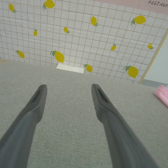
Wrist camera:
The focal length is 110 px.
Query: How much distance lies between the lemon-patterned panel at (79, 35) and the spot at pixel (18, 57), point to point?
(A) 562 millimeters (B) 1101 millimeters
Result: (A) 562 millimeters
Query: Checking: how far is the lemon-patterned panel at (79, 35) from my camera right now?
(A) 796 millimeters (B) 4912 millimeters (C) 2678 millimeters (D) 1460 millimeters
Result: (A) 796 millimeters
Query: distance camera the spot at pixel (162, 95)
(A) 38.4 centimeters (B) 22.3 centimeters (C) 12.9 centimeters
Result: (A) 38.4 centimeters
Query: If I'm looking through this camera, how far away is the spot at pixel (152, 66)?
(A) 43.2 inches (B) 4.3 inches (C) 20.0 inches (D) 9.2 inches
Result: (A) 43.2 inches
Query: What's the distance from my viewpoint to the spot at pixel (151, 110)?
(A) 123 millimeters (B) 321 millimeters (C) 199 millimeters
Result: (B) 321 millimeters
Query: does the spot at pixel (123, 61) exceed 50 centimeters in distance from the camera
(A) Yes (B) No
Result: (A) Yes
